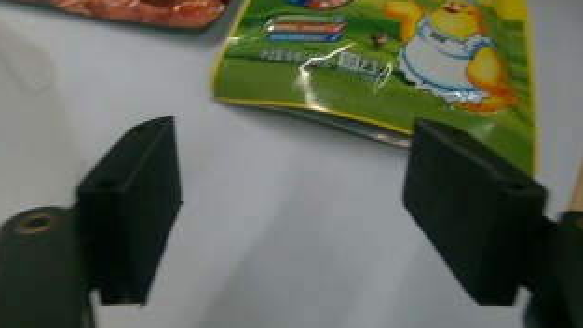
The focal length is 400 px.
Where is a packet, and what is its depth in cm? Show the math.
Pixel: (380, 38)
Edges: (222, 53), (528, 53)
Apparent span = 528 - 222 = 306 px
True span ~ 15.5 cm
Distance from the camera = focal length * true span / apparent span = 400 * 15.5 / 306 = 20.3 cm
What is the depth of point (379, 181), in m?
0.171
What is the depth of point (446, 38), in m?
0.191
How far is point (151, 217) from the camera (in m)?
0.087
